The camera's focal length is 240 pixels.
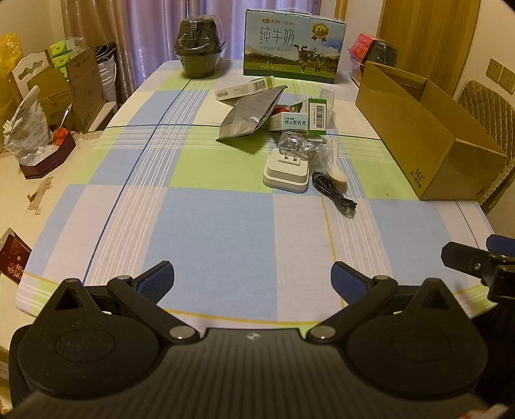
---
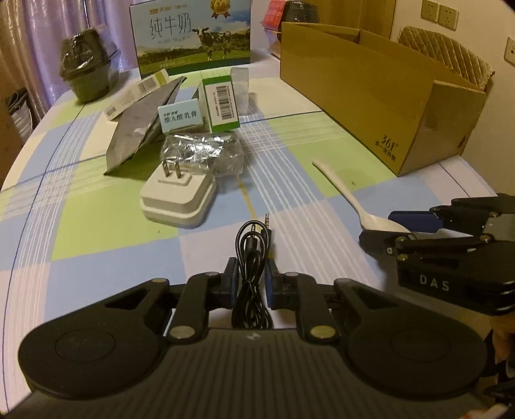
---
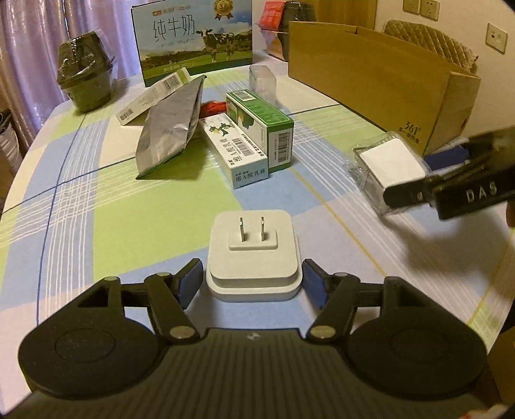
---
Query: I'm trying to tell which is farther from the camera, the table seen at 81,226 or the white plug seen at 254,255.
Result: the table
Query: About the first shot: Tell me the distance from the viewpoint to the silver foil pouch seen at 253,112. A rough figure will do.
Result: approximately 38 cm
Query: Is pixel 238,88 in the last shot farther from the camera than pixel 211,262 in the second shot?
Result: yes
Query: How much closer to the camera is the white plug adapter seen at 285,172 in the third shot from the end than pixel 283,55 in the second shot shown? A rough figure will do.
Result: 9 cm
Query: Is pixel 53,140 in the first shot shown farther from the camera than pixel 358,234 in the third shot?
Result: yes
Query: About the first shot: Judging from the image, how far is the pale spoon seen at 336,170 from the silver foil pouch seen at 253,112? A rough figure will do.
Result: approximately 17 cm
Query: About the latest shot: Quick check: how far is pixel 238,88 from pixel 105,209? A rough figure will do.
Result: approximately 32 cm
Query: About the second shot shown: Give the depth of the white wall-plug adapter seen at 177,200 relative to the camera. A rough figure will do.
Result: approximately 19 cm
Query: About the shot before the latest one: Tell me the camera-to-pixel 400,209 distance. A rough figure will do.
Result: approximately 22 cm
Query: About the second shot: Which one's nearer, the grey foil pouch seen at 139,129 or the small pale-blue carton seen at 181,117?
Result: the small pale-blue carton
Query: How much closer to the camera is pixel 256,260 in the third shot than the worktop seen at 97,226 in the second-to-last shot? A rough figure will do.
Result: 7 cm
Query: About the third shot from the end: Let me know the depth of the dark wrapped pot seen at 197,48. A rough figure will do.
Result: approximately 50 cm
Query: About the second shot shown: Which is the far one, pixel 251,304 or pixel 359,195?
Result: pixel 359,195
